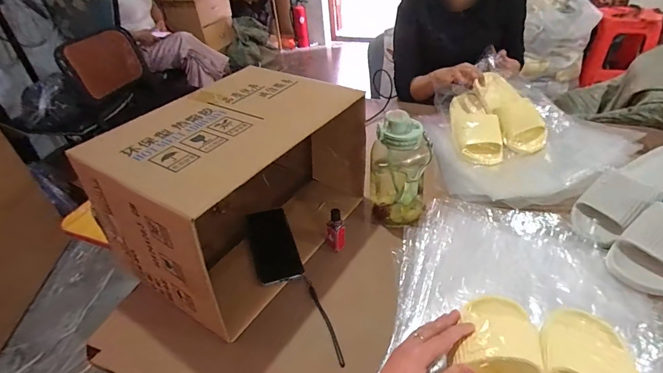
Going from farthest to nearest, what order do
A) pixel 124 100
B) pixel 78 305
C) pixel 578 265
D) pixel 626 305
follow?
pixel 124 100, pixel 78 305, pixel 578 265, pixel 626 305

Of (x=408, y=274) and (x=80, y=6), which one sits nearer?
(x=408, y=274)

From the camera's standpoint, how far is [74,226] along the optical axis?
832 mm

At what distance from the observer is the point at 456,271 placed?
1.957 ft

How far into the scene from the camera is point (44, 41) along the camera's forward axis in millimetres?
1825

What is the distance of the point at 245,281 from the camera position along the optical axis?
2.239ft

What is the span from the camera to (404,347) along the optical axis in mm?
484

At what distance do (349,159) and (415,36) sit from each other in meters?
0.65

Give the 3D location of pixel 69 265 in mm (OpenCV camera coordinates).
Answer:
(-1129, 339, 1616)

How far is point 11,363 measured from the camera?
1.34m

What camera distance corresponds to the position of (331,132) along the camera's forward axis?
73.1 centimetres

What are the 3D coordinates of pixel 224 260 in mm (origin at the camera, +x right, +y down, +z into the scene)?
(-187, 130, 656)

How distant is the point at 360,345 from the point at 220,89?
0.51m

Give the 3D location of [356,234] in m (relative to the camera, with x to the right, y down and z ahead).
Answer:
(0.049, 0.092, 0.725)

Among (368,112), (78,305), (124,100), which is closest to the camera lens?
(368,112)

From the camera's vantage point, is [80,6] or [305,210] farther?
[80,6]

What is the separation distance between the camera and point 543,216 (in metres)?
0.69

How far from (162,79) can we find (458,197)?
1945mm

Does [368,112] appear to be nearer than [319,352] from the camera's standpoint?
No

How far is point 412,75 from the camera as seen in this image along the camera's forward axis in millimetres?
1233

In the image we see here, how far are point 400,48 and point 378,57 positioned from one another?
13.64 inches

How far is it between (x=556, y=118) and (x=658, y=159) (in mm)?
240

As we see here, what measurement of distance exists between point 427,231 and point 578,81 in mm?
2323
